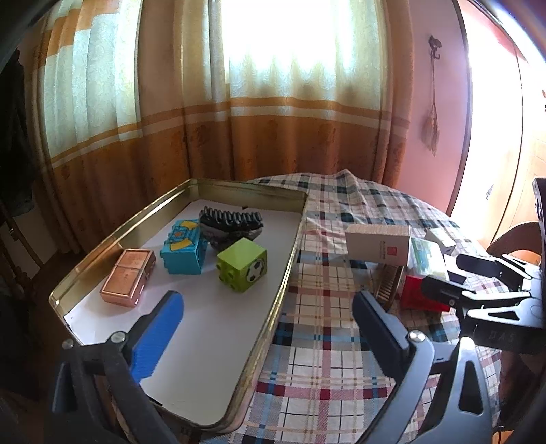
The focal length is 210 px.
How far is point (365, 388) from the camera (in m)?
0.117
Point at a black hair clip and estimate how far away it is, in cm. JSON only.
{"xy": [232, 225], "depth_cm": 21.8}
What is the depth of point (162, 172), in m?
0.645
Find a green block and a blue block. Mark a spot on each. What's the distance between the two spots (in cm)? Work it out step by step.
Green block: pixel (242, 265), depth: about 18.2 cm
Blue block: pixel (184, 251), depth: about 19.5 cm
Gap in the image plane: about 6.1 cm
Depth gap = 19.5 - 18.2 = 1.3 cm
Straight-line distance = sqrt(gap in the image plane^2 + depth gap^2) = sqrt(6.1^2 + 1.3^2) = 6.2 cm
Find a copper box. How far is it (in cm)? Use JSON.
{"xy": [128, 277], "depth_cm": 17.7}
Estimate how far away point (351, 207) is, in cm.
35.9
